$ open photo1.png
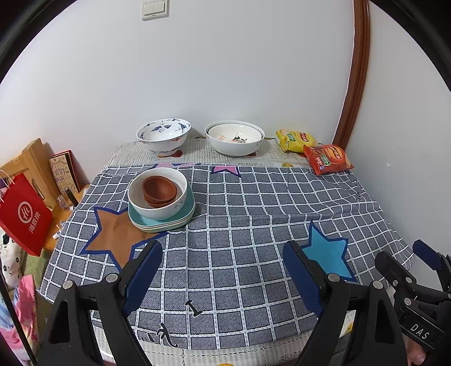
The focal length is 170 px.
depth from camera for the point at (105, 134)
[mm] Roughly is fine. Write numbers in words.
Five hundred fifty-seven millimetres
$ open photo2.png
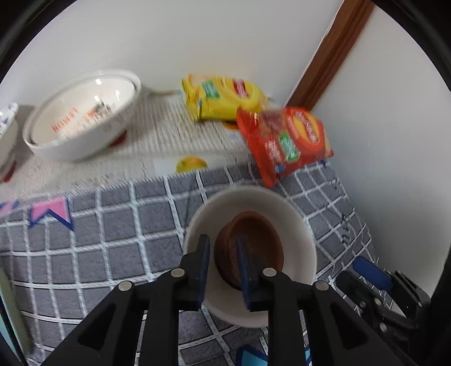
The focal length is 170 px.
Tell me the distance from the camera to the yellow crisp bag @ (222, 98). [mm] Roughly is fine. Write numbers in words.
Two hundred forty-eight millimetres
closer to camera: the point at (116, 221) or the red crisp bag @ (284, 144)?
The point at (116, 221)
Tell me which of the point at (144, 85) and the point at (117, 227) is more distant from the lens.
The point at (144, 85)
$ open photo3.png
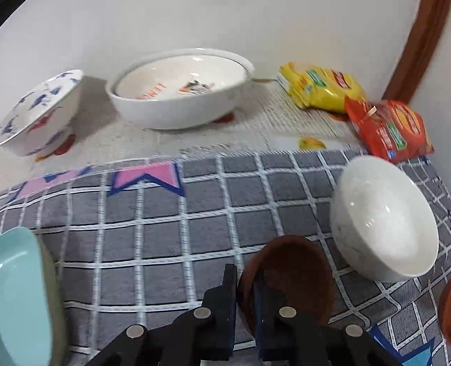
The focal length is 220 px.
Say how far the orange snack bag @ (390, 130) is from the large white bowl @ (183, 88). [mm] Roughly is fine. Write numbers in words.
Three hundred sixteen millimetres
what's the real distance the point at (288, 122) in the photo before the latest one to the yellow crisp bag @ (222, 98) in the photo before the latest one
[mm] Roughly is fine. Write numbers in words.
One hundred ten millimetres
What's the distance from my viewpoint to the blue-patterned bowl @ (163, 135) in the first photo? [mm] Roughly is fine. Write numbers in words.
Five hundred seventy-five millimetres
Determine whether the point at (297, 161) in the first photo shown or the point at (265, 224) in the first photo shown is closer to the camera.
The point at (265, 224) in the first photo shown
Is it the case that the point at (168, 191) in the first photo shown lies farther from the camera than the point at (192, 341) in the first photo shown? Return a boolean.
True
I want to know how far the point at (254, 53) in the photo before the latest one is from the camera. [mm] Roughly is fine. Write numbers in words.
Two hundred eighty-nine millimetres
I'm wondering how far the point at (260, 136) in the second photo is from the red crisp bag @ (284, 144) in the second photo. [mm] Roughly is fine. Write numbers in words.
Thirty-seven millimetres
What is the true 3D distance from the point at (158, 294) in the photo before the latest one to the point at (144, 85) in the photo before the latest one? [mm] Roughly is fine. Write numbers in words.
Three hundred sixty-one millimetres
